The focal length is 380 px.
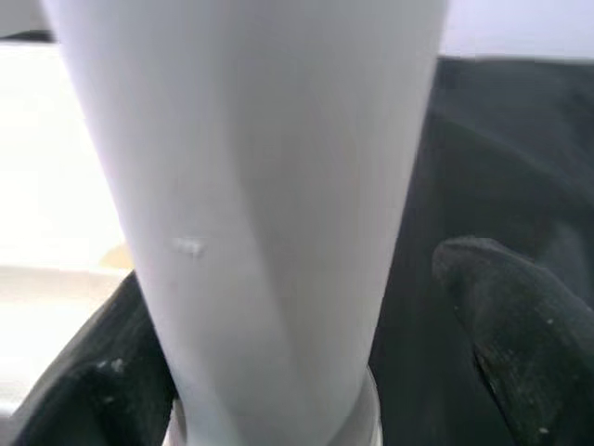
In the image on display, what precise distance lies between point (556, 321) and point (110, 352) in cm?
7.2

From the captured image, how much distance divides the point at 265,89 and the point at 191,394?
0.176 ft

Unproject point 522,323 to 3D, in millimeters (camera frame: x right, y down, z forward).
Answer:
(40, 19, 66)

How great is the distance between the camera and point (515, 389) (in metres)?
0.066

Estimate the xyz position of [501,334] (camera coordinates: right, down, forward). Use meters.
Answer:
(0.038, 0.022, 0.069)

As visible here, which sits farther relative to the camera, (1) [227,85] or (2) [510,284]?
(2) [510,284]

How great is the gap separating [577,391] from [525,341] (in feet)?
0.033

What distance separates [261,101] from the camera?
0.126ft

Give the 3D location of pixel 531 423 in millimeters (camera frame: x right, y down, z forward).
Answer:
(40, 35, 63)

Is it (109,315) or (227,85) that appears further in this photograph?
(109,315)

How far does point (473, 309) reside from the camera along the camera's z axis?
7.7 centimetres

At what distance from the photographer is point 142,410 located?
0.061 m

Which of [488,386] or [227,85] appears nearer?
[227,85]

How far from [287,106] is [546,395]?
62mm

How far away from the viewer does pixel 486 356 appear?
0.072 meters

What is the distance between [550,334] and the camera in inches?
2.42

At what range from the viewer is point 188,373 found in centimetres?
6.3

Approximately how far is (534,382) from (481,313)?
0.050ft

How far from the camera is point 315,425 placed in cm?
6.4

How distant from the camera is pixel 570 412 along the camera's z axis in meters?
0.057
